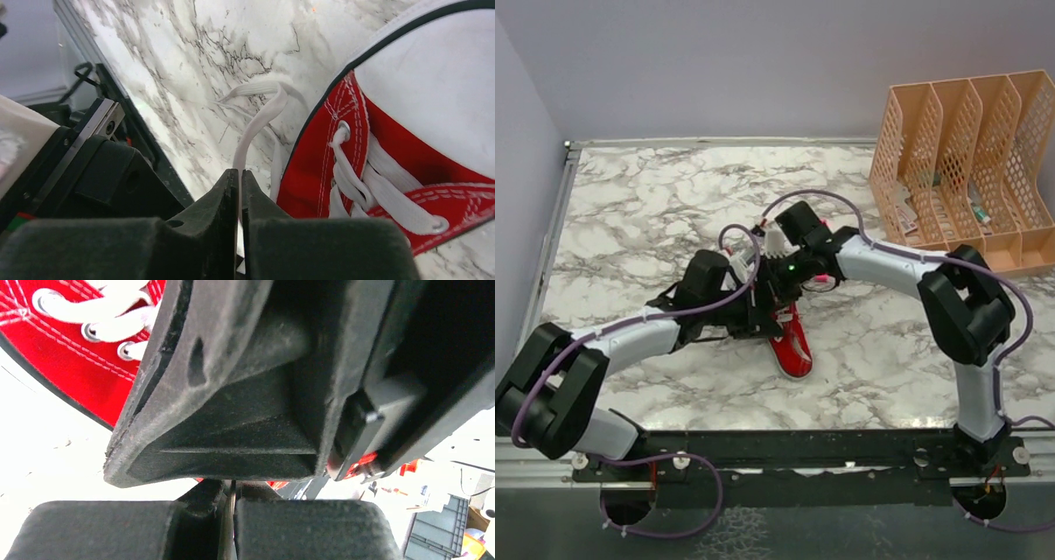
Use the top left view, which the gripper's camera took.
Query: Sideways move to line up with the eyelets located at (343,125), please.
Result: Looks like 48 millimetres to the right.
